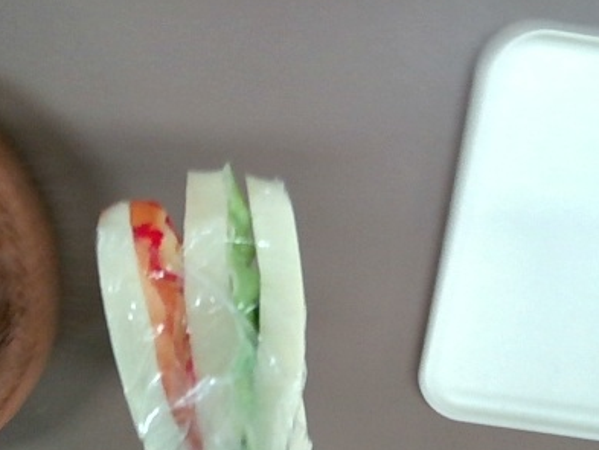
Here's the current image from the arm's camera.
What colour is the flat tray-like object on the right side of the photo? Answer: It is white.
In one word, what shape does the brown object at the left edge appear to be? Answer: Round
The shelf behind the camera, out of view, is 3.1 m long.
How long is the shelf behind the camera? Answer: The shelf behind the camera is 3.1 m long.
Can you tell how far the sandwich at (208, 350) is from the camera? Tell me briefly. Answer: Around 5.6 inches.
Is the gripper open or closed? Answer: That can't be told, because the gripper's fingers aren't visible in the photo.
